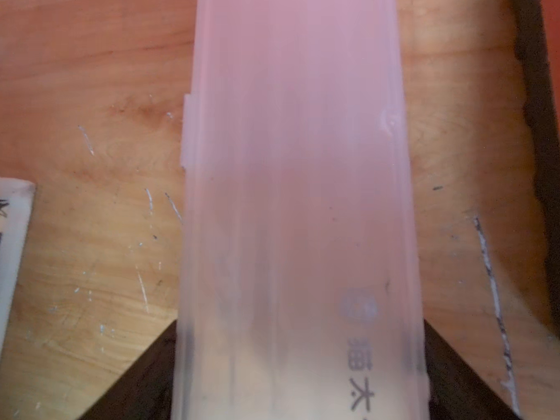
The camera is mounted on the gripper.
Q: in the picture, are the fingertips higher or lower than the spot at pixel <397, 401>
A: higher
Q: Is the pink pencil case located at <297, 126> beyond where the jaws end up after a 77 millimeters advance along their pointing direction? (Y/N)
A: N
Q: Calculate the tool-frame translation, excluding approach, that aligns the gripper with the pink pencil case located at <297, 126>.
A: left by 2 millimeters; up by 57 millimeters
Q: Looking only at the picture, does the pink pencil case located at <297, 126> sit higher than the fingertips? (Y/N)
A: Y
